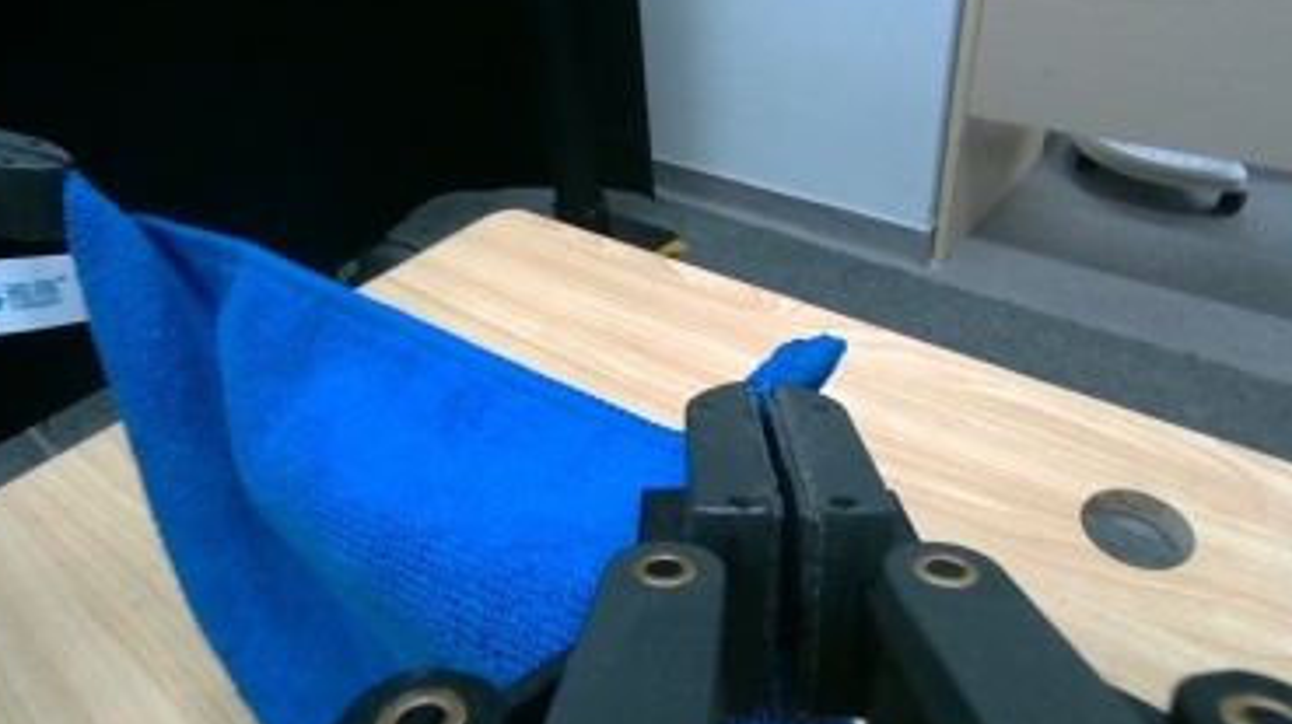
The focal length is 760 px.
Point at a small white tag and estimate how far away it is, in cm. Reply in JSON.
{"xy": [26, 288], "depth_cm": 24.6}
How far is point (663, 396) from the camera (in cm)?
47.1
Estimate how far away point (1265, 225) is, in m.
1.603
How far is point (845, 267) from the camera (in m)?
1.632
